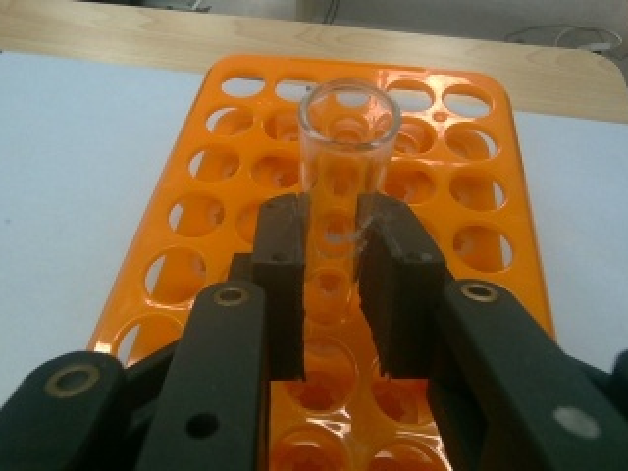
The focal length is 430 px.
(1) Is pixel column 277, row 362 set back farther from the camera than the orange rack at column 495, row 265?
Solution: no
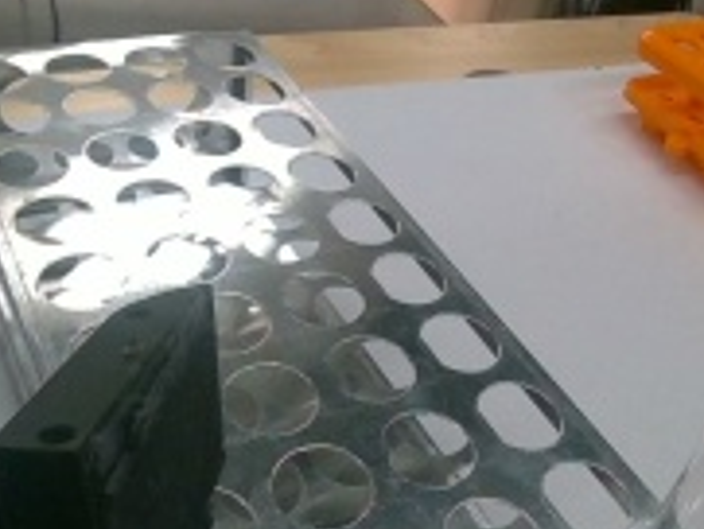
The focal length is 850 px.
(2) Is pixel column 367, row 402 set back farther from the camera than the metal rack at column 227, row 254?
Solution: no
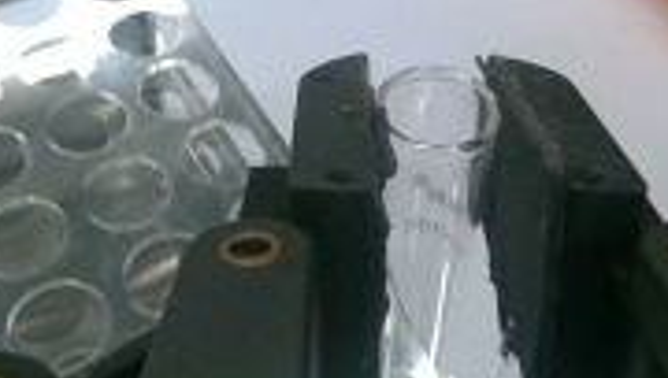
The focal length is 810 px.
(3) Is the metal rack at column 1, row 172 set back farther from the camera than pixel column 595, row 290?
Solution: yes
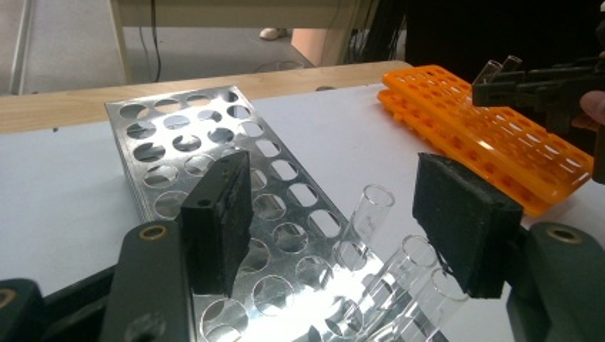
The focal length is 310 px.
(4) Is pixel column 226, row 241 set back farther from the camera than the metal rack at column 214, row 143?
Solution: no
